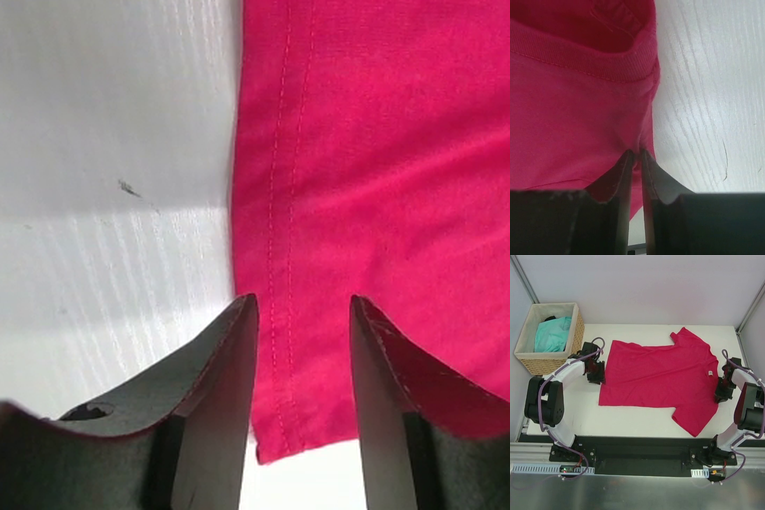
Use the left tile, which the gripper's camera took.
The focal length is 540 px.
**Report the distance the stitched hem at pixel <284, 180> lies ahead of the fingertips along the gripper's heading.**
approx. 0.039 m

